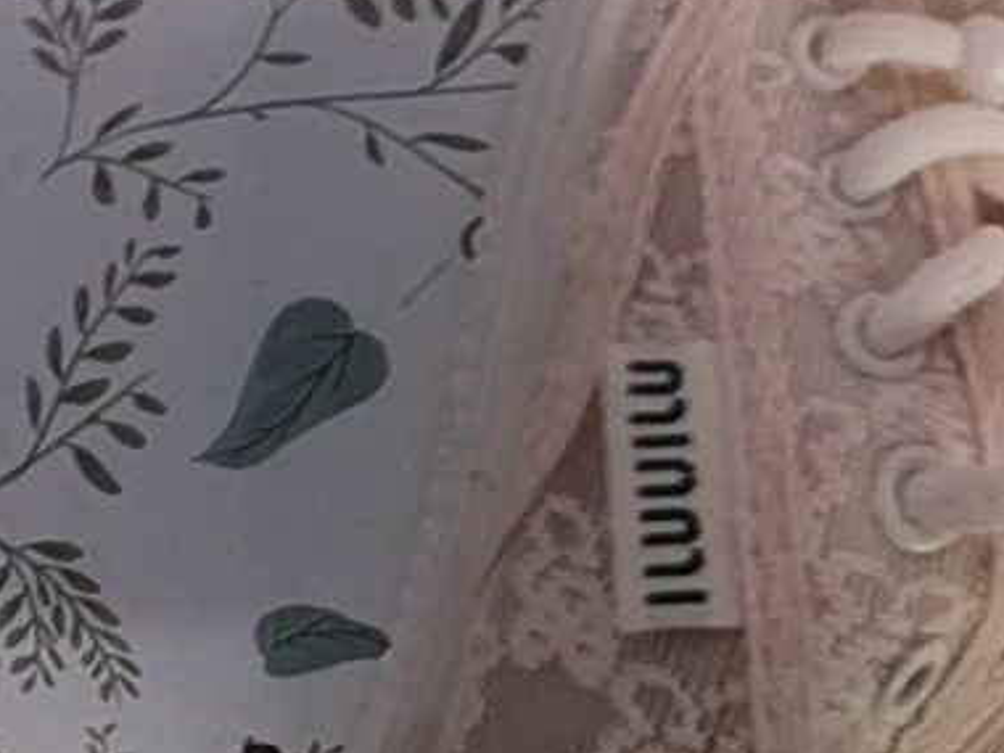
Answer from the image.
If this image had been mistakenly mirrored left-to-right, on which side of the white label at pixel <664, 416> would the shoe at pixel <833, 416> appear, right or left? -> Left.
If the shoe at pixel <833, 416> and the white label at pixel <664, 416> are sorted by x with reverse=False, which ends up last, the shoe at pixel <833, 416> or the white label at pixel <664, 416>? -> The shoe.
